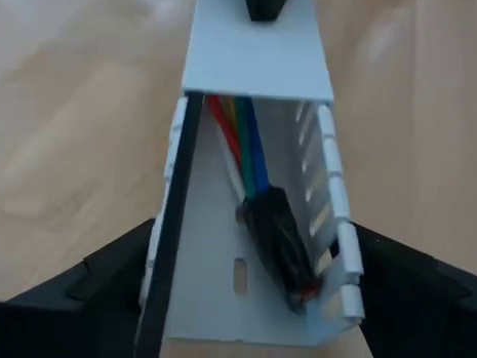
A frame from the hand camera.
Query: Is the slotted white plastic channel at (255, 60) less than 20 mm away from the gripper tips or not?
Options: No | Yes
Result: No
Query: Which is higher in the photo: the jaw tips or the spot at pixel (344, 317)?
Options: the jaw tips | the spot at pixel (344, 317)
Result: the jaw tips
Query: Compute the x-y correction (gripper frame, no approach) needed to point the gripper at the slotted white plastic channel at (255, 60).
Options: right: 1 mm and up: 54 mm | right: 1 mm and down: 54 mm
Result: right: 1 mm and up: 54 mm
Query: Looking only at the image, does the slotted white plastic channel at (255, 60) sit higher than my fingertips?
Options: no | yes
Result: yes
